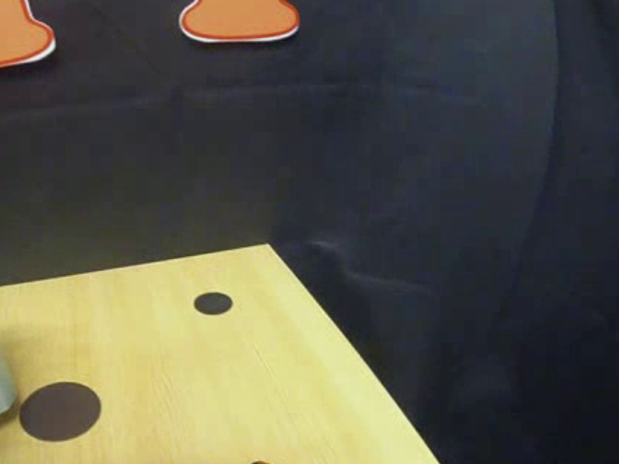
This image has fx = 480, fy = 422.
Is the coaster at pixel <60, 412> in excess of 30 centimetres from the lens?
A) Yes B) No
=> A
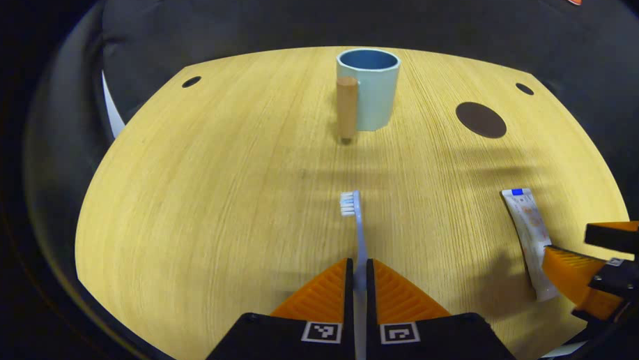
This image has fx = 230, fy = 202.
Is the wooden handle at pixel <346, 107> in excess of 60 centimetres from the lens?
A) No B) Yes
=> A
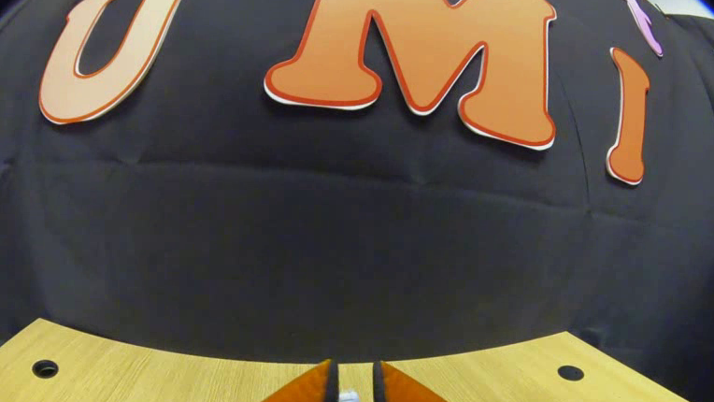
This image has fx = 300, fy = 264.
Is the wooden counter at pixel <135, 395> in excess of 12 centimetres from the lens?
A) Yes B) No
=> A
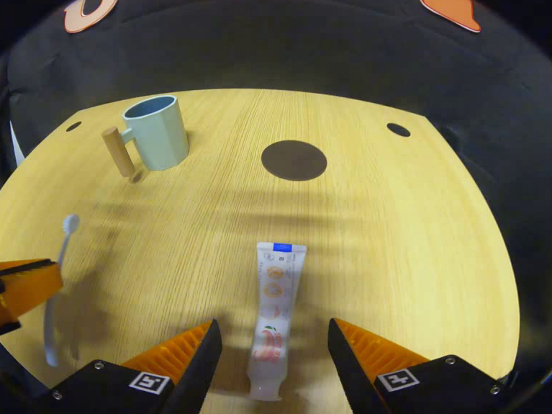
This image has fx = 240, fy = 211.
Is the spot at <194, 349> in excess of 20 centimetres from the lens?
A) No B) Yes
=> A
